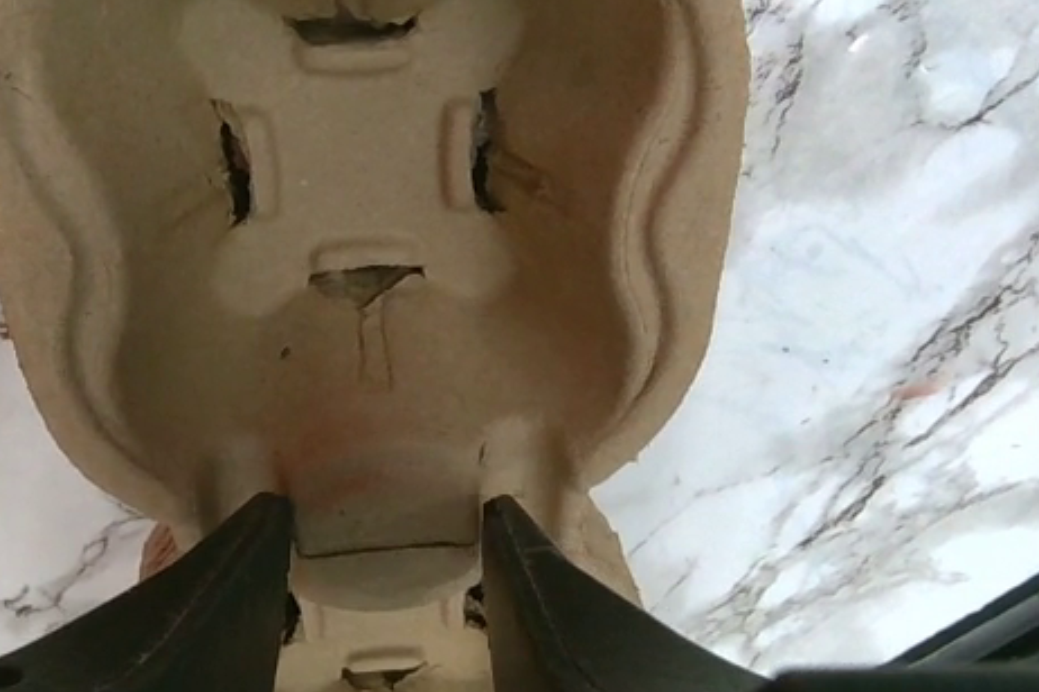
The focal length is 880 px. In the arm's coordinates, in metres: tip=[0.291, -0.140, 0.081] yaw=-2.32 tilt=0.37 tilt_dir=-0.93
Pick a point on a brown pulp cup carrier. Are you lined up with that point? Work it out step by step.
Brown pulp cup carrier: at (349, 140)
Where the gripper would land: (384, 508)
Error right in the image: about -0.003 m
Error up in the image: about 0.055 m
Image right, in the arm's axes = (cos(yaw), sin(yaw)) = (cos(-2.32), sin(-2.32)) = (-0.681, -0.732)
Image up, in the arm's axes = (-sin(yaw), cos(yaw)) = (0.732, -0.681)
Move = error right * image right + error up * image up = -0.003 * (-0.681, -0.732) + 0.055 * (0.732, -0.681) = (0.042, -0.035) m
Goal = tip + move = (0.291, -0.140) + (0.042, -0.035) = (0.333, -0.175) m
Distance to move = sqrt(0.042^2 + (-0.035)^2) = 0.055 m
Lined up (within 0.02 m)? 0.055 >= 0.02, so no
